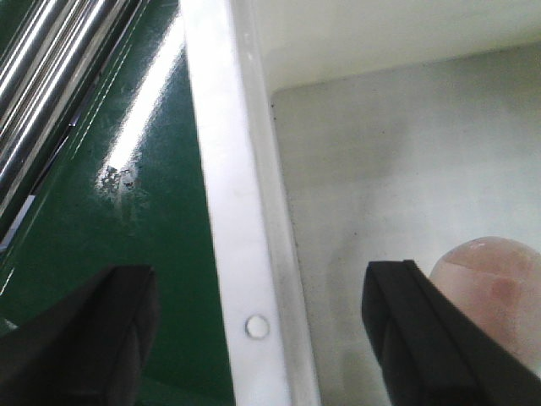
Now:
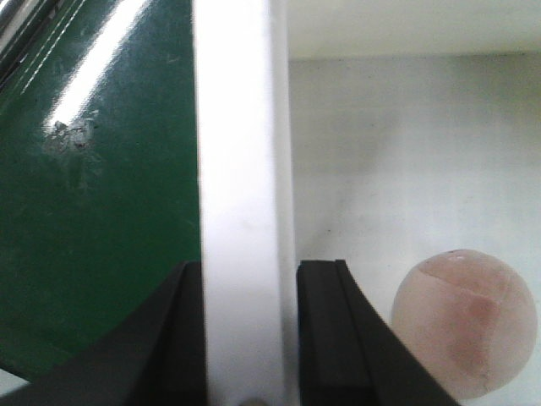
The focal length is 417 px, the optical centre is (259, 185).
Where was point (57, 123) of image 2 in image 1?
[108, 167]
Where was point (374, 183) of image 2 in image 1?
[390, 185]
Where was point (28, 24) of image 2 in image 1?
[78, 90]
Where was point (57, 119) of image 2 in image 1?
[108, 164]
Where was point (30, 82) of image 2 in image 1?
[84, 136]
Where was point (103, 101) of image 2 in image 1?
[144, 145]
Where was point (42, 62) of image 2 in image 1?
[92, 118]
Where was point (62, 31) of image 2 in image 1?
[107, 91]
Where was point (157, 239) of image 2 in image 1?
[200, 258]
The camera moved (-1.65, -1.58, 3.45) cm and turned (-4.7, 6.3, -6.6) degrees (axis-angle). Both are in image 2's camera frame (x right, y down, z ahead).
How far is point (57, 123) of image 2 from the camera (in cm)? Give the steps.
In image 1: (108, 167)
Lens distortion: small
With the camera's turn undone = (108, 167) rotated by (4.7, -6.3, 6.6) degrees = (58, 110)
Disparity in y = 110 - 123 = -13 px
Pixels from centre = 110 - 185 = -75 px
Depth = (focal length * move down - pixels from centre * move ahead) / disparity = (417 * (-1.58) - (-75) * 3.45) / (-13) = (-658.86 - (-258.75)) / (-13) = -400.11 / (-13) = 30.8 cm
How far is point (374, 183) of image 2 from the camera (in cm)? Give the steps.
In image 1: (390, 185)
Lens distortion: small
With the camera's turn undone = (390, 185) rotated by (4.7, -6.3, 6.6) degrees = (342, 163)
Disparity in x = 342 - 374 = -32 px
Pixels from centre = 342 - 259 = 83 px
Depth = (focal length * move right - pixels from centre * move ahead) / disparity = (417 * (-1.65) - 83 * 3.45) / (-32) = (-688.05 - 286.35) / (-32) = -974.4 / (-32) = 30.4 cm
